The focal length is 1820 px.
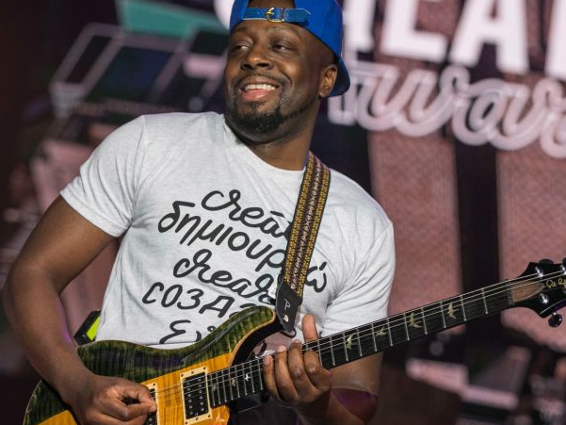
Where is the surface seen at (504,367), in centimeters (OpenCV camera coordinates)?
(123, 86, 1011)

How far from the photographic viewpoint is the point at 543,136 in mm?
10188

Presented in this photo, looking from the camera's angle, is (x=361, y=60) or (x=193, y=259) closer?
(x=193, y=259)

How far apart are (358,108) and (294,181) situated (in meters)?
4.37

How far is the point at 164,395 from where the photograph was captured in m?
5.18

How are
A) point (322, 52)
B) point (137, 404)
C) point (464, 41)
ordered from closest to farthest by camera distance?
1. point (137, 404)
2. point (322, 52)
3. point (464, 41)

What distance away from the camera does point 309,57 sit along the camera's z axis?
6.00 meters

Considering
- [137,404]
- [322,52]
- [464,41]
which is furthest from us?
[464,41]

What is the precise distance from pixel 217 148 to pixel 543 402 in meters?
4.78

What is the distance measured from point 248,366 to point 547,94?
5444mm

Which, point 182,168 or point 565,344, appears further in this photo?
point 565,344

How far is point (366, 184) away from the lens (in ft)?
33.7

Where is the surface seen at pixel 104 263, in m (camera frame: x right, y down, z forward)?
(-1.02, 0.29, 10.38)

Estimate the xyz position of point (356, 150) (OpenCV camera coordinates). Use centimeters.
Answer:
(41, -35, 1025)

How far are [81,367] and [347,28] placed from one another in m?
5.33

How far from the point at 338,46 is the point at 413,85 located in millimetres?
3988

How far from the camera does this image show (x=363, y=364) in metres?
5.69

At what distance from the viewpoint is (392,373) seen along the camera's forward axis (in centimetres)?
1022

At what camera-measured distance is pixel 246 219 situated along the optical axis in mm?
5577

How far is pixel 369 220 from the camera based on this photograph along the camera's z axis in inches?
233

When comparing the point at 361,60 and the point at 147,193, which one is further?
the point at 361,60

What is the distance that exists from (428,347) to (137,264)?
492 cm

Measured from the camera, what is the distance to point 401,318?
196 inches
